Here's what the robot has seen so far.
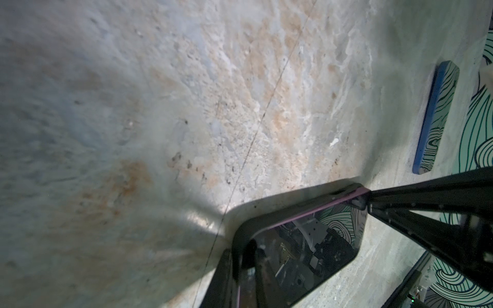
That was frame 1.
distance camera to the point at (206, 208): 3 inches
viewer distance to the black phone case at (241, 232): 4 inches
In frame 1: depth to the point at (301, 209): 5 inches
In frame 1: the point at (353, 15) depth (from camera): 5 inches
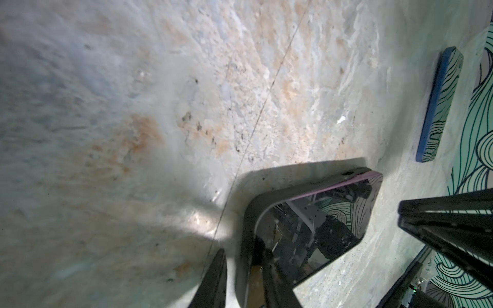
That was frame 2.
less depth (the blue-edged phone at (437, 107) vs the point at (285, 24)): the point at (285, 24)
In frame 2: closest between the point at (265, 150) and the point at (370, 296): the point at (265, 150)
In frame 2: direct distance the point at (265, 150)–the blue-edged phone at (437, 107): 12 inches
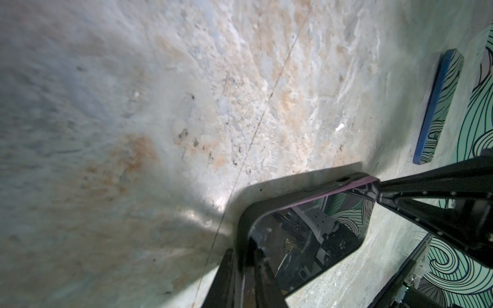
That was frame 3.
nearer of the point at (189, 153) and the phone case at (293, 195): the point at (189, 153)
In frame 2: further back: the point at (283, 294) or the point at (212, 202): the point at (212, 202)
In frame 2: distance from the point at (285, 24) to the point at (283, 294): 5 inches
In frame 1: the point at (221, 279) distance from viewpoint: 3 inches
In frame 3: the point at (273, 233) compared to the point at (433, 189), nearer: the point at (273, 233)
